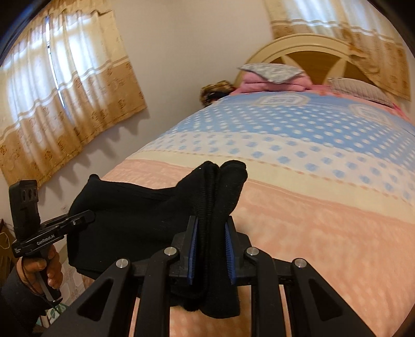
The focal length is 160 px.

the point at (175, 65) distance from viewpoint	153.9 cm
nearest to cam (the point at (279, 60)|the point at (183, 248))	The point at (183, 248)
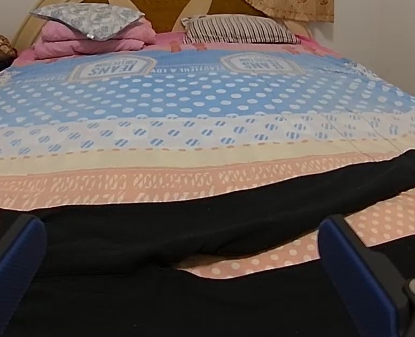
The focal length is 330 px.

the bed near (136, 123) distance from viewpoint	66.9 cm
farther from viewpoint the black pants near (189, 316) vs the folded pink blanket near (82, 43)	The folded pink blanket
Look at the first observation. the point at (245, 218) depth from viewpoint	25.7 cm
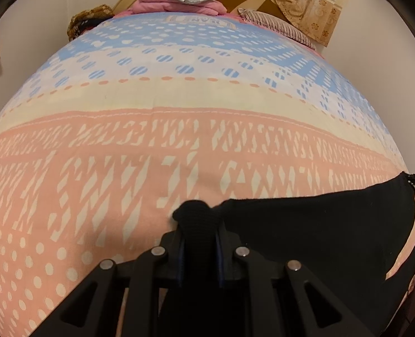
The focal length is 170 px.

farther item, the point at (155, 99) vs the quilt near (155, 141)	The point at (155, 99)
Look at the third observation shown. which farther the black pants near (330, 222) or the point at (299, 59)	The point at (299, 59)
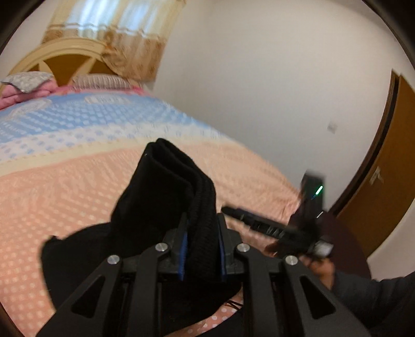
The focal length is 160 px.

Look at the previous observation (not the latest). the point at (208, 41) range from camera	30.1 cm
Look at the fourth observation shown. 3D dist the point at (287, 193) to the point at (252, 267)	47.1 cm
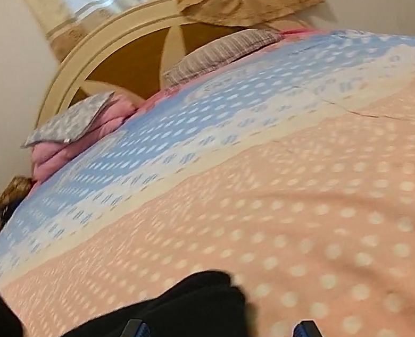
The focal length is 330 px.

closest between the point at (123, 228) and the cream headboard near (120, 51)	The point at (123, 228)
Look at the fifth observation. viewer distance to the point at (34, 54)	184.4 cm
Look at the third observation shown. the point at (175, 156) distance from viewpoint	13.0 cm
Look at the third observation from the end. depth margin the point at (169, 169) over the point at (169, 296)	4.1 cm
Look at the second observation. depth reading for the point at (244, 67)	106.2 cm
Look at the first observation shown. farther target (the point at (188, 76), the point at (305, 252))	The point at (188, 76)
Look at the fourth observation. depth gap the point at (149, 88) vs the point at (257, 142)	33.0 cm
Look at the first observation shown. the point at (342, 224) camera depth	18.6 cm
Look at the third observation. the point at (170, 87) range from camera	17.6 cm
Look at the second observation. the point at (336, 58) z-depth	125.1 cm
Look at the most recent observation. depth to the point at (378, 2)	172.7 cm
